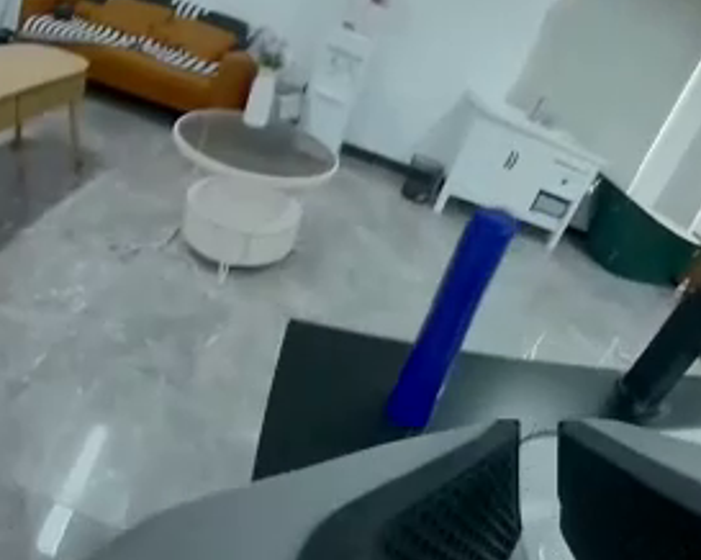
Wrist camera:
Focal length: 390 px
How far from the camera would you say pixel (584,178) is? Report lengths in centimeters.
approx. 233.7cm
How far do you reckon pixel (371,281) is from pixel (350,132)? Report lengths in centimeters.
approx. 154.5cm
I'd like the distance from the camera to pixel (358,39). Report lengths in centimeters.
approx. 223.8cm
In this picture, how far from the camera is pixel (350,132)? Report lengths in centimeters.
approx. 288.8cm
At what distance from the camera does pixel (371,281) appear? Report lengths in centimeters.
approx. 179.6cm
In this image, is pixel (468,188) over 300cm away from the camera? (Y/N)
N
